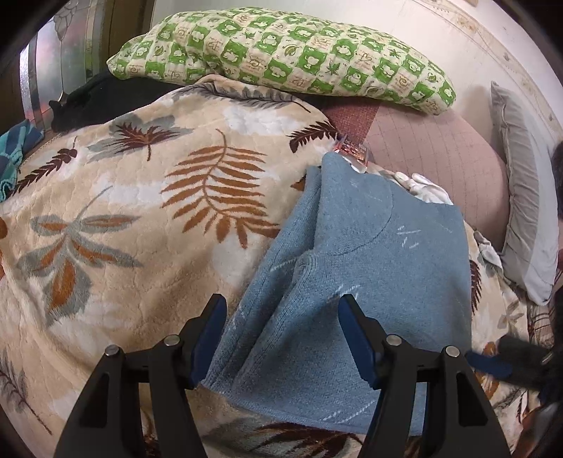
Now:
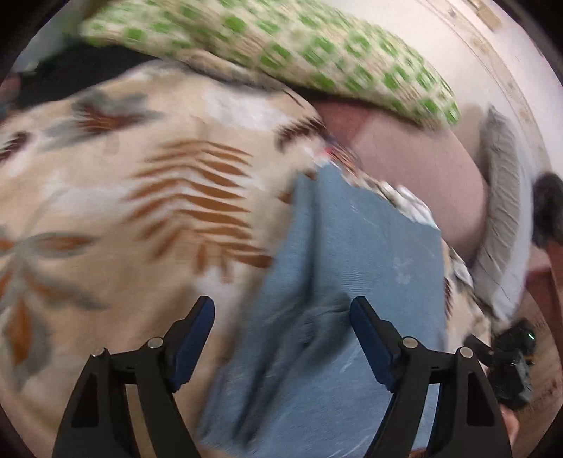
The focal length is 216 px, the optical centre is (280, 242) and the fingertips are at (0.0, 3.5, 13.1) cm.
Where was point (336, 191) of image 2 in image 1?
[337, 171]
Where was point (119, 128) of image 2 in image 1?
[153, 142]
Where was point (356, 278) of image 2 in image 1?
[356, 239]
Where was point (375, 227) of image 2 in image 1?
[379, 202]
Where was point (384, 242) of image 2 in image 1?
[387, 212]
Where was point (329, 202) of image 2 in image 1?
[327, 179]
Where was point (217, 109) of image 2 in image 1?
[234, 121]
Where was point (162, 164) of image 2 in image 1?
[191, 166]
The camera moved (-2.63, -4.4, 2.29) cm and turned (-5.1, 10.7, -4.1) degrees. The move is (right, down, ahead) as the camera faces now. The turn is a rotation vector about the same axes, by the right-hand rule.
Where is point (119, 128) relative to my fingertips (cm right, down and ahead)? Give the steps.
Match in image 1: (153, 142)
Lens distortion: too large to triangulate
Depth by eye ~ 16.1 cm
Right of the camera ~ -17.7 cm
Down from the camera ~ -12.5 cm
Offset = (right, down, depth) - fingertips = (-17.7, -12.5, 16.1) - (0.0, 3.5, 13.1) = (-17.7, -16.0, 3.0) cm
Would closing now pinch that exact spot? no
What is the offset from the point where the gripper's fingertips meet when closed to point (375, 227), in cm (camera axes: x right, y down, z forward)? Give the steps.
Match in image 1: (379, 202)
Lens distortion: small
With the camera's turn undone = (379, 202) rotated by (5.1, -10.7, 4.1) degrees = (338, 191)
Shift in x = 338 - 375 = -37 px
Pixels from centre = 338 - 280 = 58 px
Depth = (focal length * move right - pixels from centre * move ahead) / shift = (216 * (-2.63) - 58 * 2.29) / (-37) = (-568.08 - 132.82) / (-37) = -700.9 / (-37) = 18.9 cm
Right of the camera ~ 8.9 cm
Down from the camera ~ -1.4 cm
Offset = (right, down, depth) - fingertips = (8.9, -1.4, 18.9) - (0.0, 3.5, 13.1) = (8.9, -4.9, 5.8) cm
Would closing now pinch that exact spot? no
